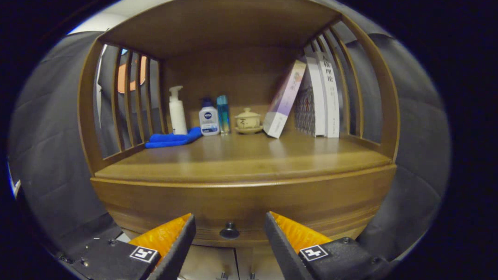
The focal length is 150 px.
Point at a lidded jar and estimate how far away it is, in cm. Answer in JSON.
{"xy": [248, 120], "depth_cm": 40.8}
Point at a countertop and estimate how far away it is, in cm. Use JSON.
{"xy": [244, 160], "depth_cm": 21.4}
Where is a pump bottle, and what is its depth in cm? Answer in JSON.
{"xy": [177, 112], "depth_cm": 42.7}
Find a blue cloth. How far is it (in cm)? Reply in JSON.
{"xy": [173, 139], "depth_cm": 37.9}
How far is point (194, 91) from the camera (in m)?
0.47
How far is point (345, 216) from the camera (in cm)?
16.2
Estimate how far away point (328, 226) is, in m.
0.17
